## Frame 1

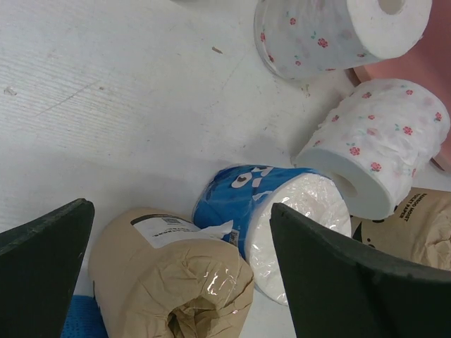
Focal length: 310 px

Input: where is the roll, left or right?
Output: right
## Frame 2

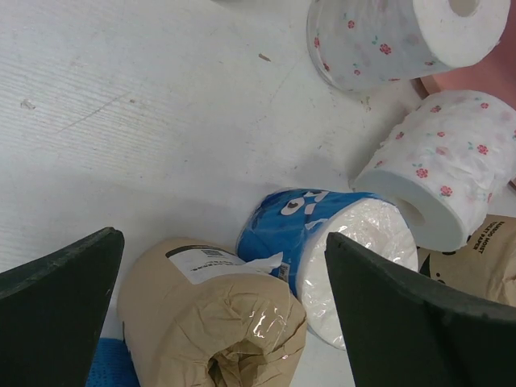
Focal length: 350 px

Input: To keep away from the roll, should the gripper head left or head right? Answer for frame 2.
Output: left
